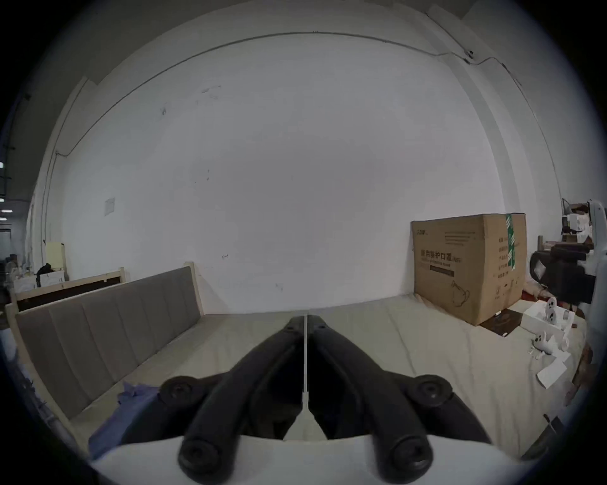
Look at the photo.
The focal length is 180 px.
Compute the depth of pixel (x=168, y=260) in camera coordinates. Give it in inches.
I'd say 43.2 in.

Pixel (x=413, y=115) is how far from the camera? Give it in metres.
1.014 m, roughly.

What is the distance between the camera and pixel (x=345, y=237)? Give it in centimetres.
The camera is 109.0 cm from pixel (x=345, y=237).

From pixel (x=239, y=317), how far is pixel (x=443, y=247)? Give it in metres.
1.273 m

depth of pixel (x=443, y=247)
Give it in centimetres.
About 77.7 cm.

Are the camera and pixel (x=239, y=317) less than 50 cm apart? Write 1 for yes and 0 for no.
0

